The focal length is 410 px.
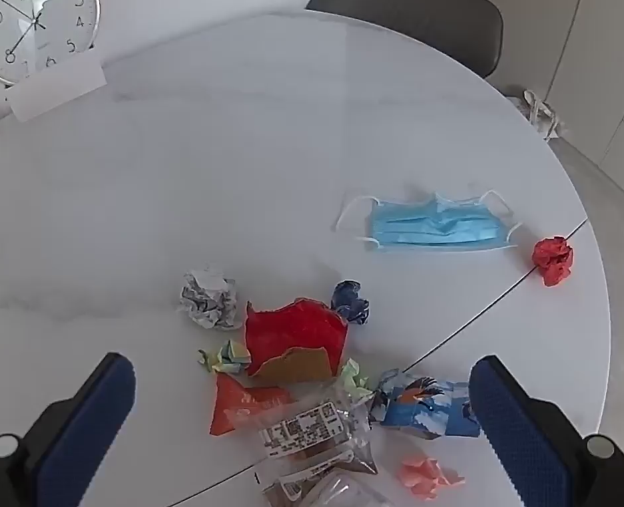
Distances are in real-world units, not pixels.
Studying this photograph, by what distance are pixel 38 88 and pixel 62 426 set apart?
751 mm

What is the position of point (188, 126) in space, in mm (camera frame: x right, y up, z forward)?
(-183, 189, 573)

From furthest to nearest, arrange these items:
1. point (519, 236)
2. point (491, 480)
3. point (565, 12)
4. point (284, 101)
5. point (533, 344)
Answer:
1. point (565, 12)
2. point (284, 101)
3. point (519, 236)
4. point (533, 344)
5. point (491, 480)

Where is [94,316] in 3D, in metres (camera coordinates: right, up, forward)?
(-0.231, -0.068, 0.391)

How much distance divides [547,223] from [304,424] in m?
0.401

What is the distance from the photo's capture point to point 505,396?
0.284ft

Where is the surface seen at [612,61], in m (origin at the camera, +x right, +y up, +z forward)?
(1.298, 0.818, 1.267)

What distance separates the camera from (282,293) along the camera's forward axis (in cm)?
41.2

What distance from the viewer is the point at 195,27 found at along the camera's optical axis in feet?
2.549

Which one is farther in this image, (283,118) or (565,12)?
(565,12)

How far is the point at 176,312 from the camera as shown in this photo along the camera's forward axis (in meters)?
0.397

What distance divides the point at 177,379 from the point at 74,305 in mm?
156

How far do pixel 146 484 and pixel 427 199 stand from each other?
17.17 inches

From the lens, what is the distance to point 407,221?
449 millimetres

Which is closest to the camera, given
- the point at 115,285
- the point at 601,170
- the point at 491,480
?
the point at 491,480

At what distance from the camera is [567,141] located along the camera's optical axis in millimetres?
1716

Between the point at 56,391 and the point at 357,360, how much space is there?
30.4 centimetres

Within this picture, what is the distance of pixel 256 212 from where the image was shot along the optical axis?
475mm

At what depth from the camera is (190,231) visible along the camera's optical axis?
458 mm

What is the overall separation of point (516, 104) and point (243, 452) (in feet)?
6.621

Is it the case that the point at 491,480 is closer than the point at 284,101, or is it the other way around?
the point at 491,480

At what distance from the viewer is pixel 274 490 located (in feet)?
0.911

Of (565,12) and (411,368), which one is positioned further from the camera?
(565,12)
